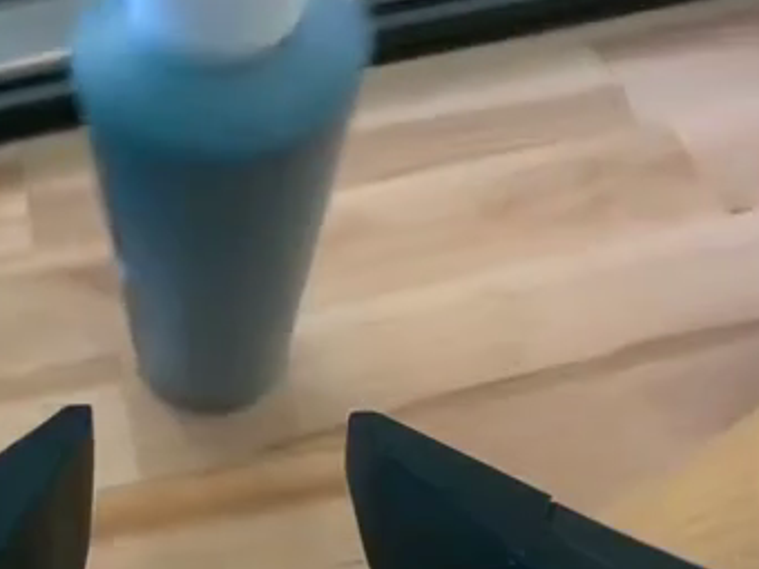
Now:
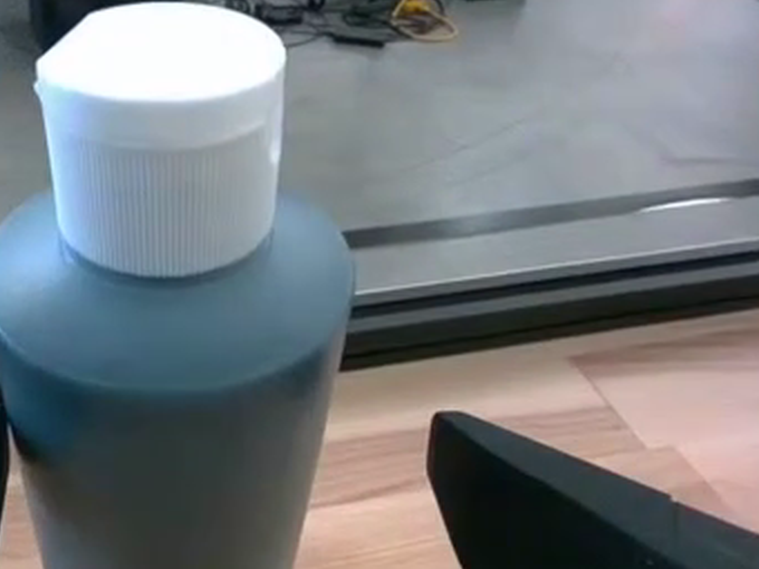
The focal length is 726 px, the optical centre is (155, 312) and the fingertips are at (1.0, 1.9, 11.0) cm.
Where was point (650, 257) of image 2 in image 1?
out of view
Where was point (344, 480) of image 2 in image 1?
[376, 163]
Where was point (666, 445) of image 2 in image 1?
[659, 119]
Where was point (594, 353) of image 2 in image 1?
[615, 37]
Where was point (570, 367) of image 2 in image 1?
[591, 51]
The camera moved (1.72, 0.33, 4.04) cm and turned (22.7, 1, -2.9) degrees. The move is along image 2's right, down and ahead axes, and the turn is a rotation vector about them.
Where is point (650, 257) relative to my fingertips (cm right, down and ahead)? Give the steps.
Match in image 1: out of view, so can't triangulate
Depth by eye ≈ 28.2 cm
Right of the camera ≈ 19.5 cm
Down from the camera ≈ -2.2 cm
Offset = (right, down, depth) − fingertips = (19.5, -2.2, 28.2) − (1.0, 1.9, 11.0) = (18.5, -4.1, 17.2) cm
Would closing now pinch that exact spot? no
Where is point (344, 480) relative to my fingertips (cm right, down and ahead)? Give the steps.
Match in image 1: (376, 163)
Lens distortion: small
With the camera's turn undone = (376, 163) rotated by (-22.7, -1, 2.9) degrees = (362, 466)
Parallax in x = 362 − 344 = 18 px
Pixels from centre = 362 − 155 = 207 px
Depth = (focal length × move right − pixels from centre × move ahead) ÷ parallax = (726 × 1.72 − 207 × 4.04) ÷ 18 = (1248.72 − 836.28) ÷ 18 = 412.44 ÷ 18 = 22.9 cm
Right of the camera = (x − centre x) × depth ÷ focal length = (344 − 155) × 22.9 ÷ 726 = 6.0 cm
Down from the camera = (y − centre y) × depth ÷ focal length = (480 − 312) × 22.9 ÷ 726 = 5.3 cm
Offset = (right, down, depth) − fingertips = (6.0, 5.3, 22.9) − (1.0, 1.9, 11.0) = (5.0, 3.4, 11.9) cm
Would closing now pinch that exact spot? no
